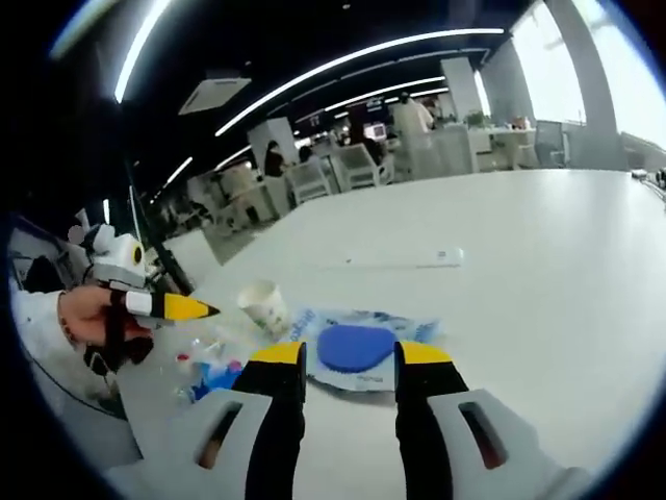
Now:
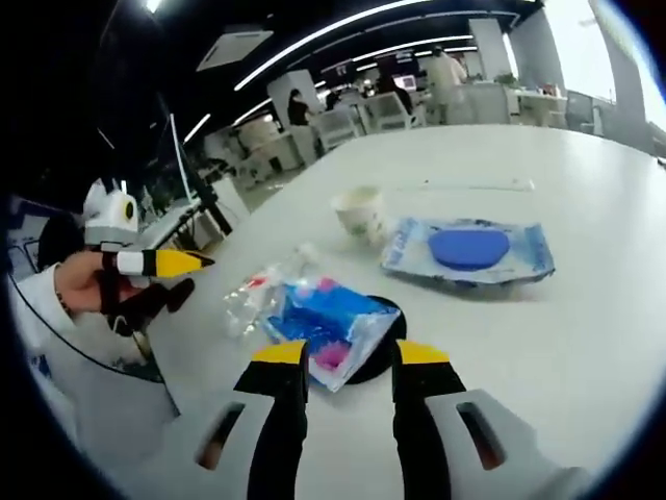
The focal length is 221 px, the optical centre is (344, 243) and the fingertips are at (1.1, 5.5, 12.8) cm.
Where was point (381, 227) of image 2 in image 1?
[280, 320]
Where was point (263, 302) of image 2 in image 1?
[190, 373]
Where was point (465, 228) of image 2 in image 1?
[358, 324]
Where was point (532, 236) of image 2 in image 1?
[419, 340]
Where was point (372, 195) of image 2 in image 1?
[270, 291]
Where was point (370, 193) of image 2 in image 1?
[269, 289]
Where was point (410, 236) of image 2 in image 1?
[304, 330]
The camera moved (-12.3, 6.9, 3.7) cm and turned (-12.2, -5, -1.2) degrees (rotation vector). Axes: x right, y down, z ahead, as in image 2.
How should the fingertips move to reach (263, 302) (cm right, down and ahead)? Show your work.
In image 1: (190, 373)
Lens distortion: too large to triangulate
Depth by eye ~ 26.4 cm
Right of the camera ~ -10.4 cm
Down from the camera ~ 7.6 cm
Offset = (right, down, depth) - fingertips = (-10.4, 7.6, 26.4) - (1.1, 5.5, 12.8) = (-11.5, 2.1, 13.6) cm
Would closing now pinch that exact spot? no
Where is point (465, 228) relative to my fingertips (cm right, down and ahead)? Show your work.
In image 1: (358, 324)
Lens distortion: too large to triangulate
Depth by eye ~ 27.4 cm
Right of the camera ~ 16.9 cm
Down from the camera ~ -2.1 cm
Offset = (right, down, depth) - fingertips = (16.9, -2.1, 27.4) - (1.1, 5.5, 12.8) = (15.8, -7.6, 14.6) cm
Would closing now pinch that exact spot? no
